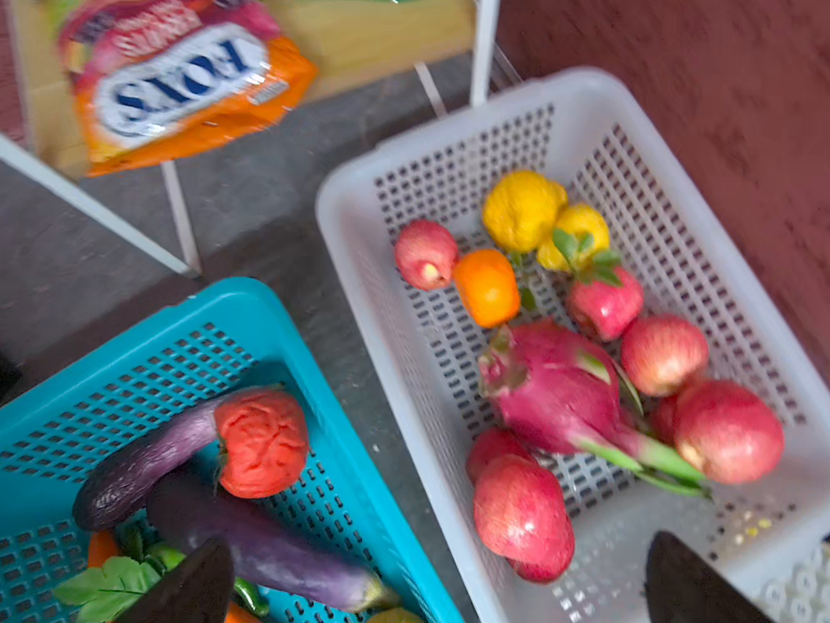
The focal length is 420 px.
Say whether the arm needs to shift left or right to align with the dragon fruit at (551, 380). Right.
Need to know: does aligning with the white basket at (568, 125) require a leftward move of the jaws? No.
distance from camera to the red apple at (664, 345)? ~0.308 meters.
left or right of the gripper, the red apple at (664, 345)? Right.
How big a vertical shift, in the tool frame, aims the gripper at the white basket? Up 0.064 meters.
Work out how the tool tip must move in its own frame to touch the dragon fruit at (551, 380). Right 0.084 meters, then down 0.078 meters, then forward 0.181 meters.
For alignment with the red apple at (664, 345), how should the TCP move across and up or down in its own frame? Right 0.171 meters, then down 0.066 meters.
